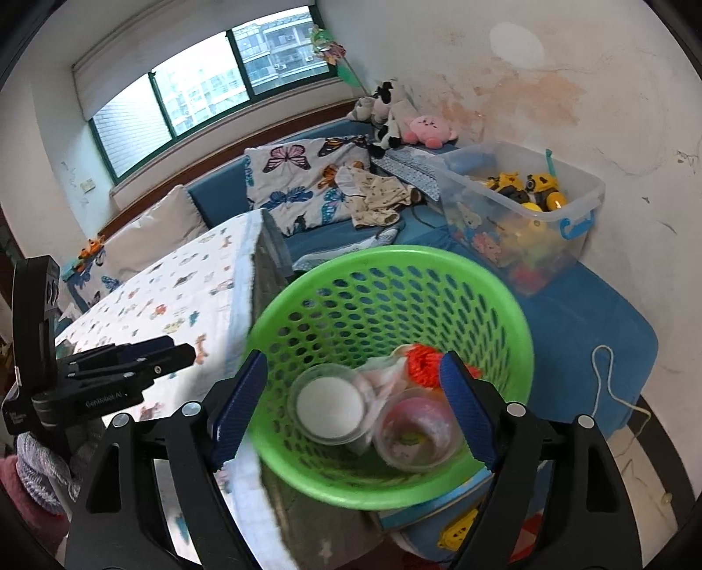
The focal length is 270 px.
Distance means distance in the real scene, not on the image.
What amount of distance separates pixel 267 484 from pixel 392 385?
0.169 m

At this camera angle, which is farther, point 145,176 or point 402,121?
point 145,176

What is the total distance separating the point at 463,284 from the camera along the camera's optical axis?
0.912 feet

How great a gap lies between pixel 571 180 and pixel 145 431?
82.5 cm

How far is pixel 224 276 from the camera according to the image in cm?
40.5

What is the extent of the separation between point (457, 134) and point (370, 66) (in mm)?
746

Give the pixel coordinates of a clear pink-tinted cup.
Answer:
(417, 432)

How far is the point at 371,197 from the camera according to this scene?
1.020 meters

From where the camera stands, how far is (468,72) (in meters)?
0.645

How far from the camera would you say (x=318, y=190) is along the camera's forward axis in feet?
3.644

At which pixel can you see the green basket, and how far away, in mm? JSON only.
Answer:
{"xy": [395, 281], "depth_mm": 334}

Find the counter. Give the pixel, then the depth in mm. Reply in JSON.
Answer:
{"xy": [176, 290], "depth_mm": 427}

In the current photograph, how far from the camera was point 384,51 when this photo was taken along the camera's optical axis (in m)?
0.970

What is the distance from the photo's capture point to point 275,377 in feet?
0.874

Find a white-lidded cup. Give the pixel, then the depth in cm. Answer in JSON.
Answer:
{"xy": [329, 406], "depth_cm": 28.0}

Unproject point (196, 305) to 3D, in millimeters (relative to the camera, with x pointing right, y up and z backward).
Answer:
(-241, -35, -366)

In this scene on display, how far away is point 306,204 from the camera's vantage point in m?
1.102

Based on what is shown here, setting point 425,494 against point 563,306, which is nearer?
point 425,494

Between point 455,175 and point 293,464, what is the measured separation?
2.095 ft

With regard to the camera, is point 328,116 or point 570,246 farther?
point 328,116

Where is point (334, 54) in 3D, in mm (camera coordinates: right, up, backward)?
(-100, 1202, -1039)
